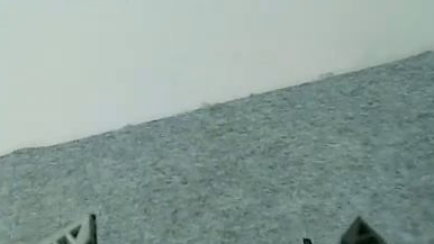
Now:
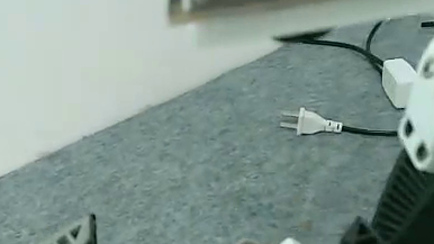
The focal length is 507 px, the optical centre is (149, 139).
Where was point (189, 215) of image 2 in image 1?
[369, 200]
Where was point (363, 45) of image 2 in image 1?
out of view
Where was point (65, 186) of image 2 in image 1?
[224, 141]
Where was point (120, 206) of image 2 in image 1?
[285, 174]
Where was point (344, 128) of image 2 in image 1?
out of view
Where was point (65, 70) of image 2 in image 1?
[248, 17]
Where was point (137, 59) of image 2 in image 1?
[331, 16]
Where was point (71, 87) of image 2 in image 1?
[250, 37]
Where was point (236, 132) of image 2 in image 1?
out of view
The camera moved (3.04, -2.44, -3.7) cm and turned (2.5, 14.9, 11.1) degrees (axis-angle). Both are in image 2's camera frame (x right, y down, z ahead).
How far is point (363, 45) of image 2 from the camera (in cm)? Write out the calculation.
In image 1: out of view, so can't triangulate
Depth by eye ≈ 56.8 cm
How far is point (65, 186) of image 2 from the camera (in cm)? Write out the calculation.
In image 1: (224, 141)
Lens distortion: small
Corrected for the turn = (224, 141) rotated by (-2.5, -14.9, -11.1) degrees = (93, 161)
Disparity in x = 93 - 65 = 28 px
Pixels from centre = 93 - 149 = -56 px
Depth = (focal length × move right - pixels from centre × move ahead) / disparity = (507 × 3.04 - (-56) × (-3.7)) / 28 = (1541.28 - 207.2) / 28 = 1334.08 / 28 = 47.6 cm
